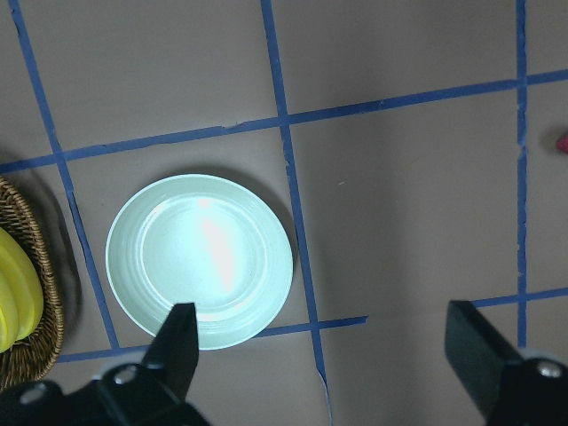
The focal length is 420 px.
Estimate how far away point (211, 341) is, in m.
0.463
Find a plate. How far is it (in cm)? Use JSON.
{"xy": [196, 239], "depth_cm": 45.0}
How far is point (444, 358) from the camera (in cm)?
49.3
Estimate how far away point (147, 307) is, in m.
0.461
